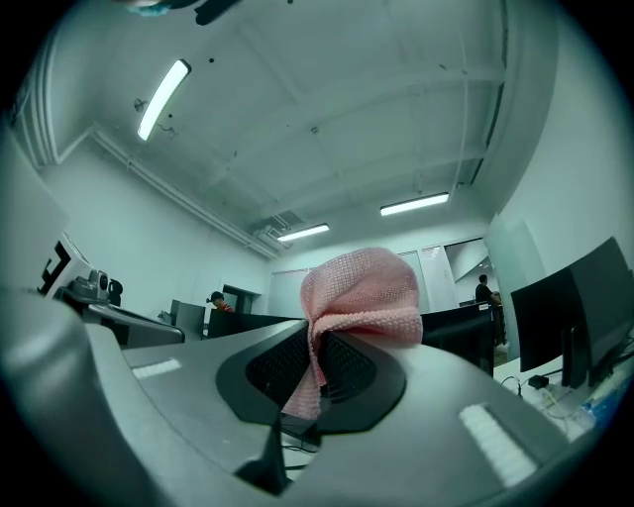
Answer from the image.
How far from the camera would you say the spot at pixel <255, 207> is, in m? 3.325 m
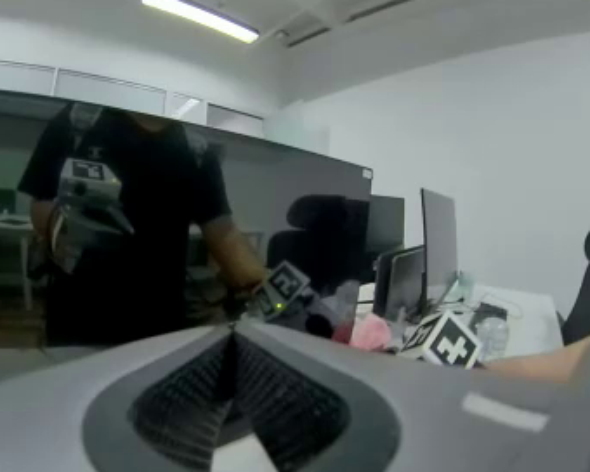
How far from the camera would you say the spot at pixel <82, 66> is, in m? 1.597 m
